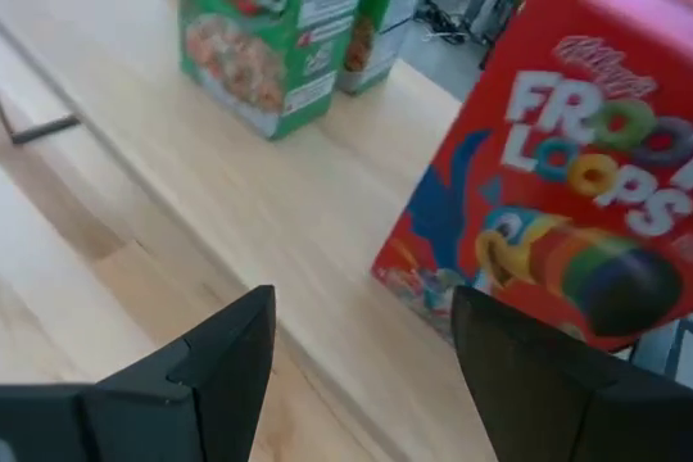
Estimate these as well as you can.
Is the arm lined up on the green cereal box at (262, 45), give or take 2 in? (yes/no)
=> No
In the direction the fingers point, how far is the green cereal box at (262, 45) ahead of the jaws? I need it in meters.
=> Approximately 0.097 m
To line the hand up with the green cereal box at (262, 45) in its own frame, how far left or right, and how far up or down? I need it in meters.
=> 0.038 m left, 0.069 m up
